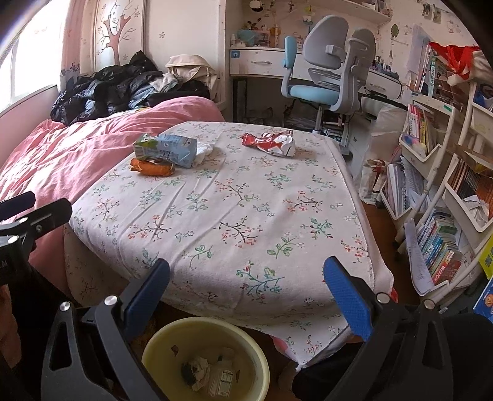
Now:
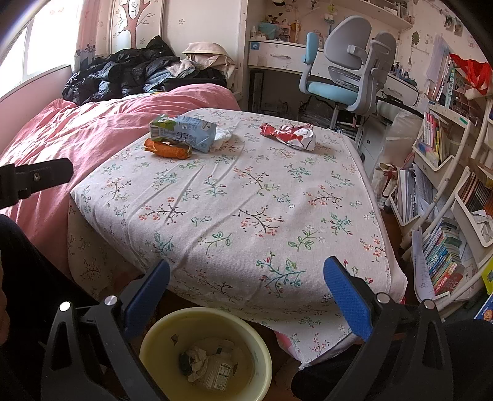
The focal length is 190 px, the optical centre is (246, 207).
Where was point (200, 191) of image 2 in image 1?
[183, 207]
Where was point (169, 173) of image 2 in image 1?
[154, 191]
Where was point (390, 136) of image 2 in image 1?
[375, 131]
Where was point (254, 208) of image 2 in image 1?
[234, 220]
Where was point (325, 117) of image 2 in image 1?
[310, 119]
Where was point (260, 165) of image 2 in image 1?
[241, 176]
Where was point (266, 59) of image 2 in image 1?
[247, 67]
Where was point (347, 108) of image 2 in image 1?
[330, 108]
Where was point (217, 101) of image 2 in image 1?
[200, 114]
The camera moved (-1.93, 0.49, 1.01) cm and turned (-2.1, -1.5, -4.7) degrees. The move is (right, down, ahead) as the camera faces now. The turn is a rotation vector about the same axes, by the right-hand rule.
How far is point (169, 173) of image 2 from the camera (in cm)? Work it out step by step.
In image 1: (154, 191)
Lens distortion: too large to triangulate
Depth by eye ≈ 27.4 cm
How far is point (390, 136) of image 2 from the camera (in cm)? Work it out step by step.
In image 1: (375, 131)
Lens distortion: too large to triangulate
Depth by eye ≈ 67.7 cm
